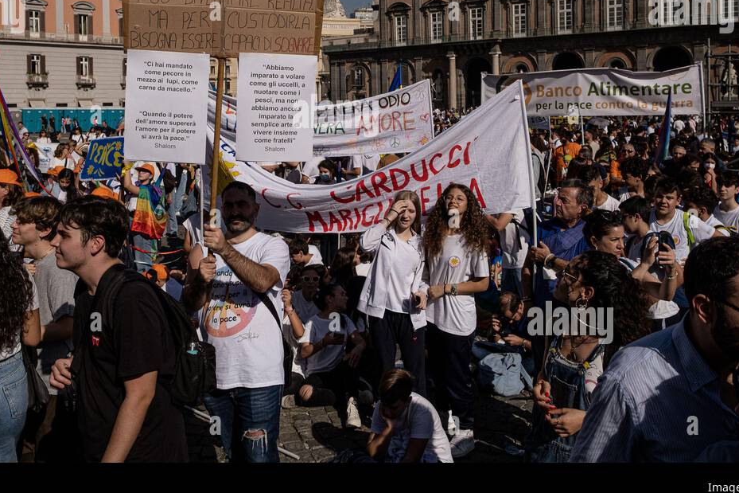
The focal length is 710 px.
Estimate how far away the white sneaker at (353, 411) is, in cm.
530.5
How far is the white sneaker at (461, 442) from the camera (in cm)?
479.5
